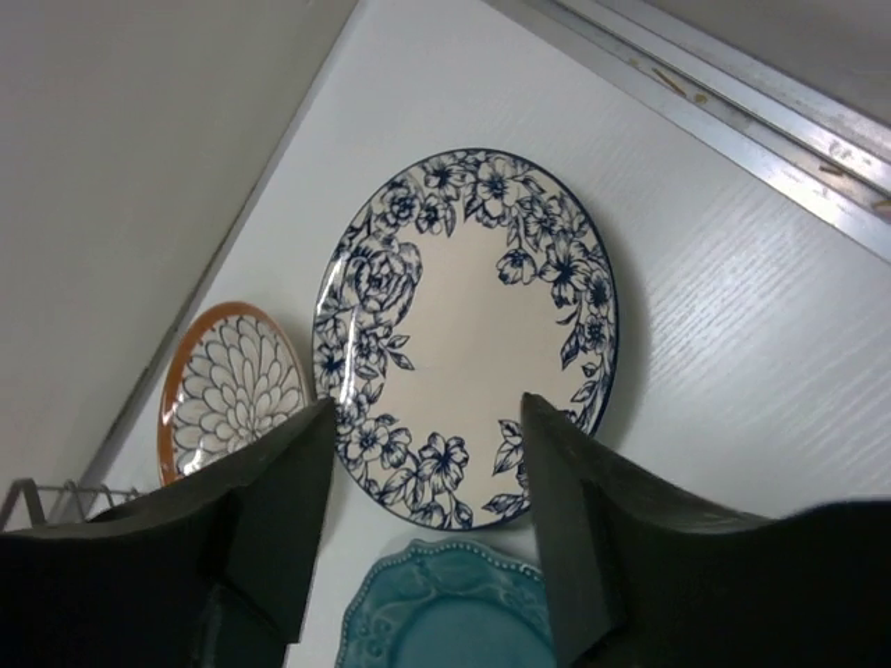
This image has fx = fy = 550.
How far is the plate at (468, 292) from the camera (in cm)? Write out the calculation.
True span ≈ 21.5 cm
Opposite edges: (465, 150), (465, 529)
Span in the image = 529 − 150 = 379 px
Distance = focal length × true span ÷ span in the image = 550 × 21.5 ÷ 379 = 31.2 cm
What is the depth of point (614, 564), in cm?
6.7
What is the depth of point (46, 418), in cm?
57.6
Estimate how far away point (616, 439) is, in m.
0.274
